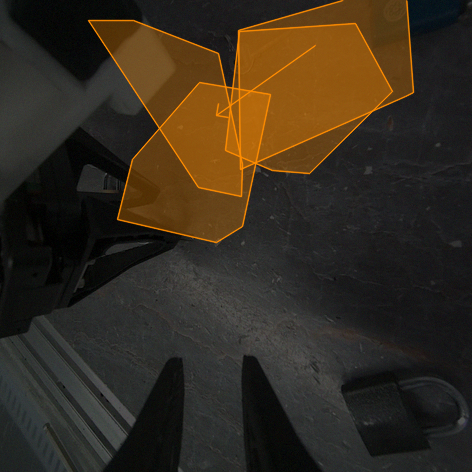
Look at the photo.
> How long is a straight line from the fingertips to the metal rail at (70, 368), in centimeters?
23.5 cm
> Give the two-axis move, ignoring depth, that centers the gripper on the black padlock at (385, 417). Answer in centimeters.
Right 8.9 cm; down 5.5 cm
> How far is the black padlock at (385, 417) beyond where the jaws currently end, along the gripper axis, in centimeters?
1.7 cm
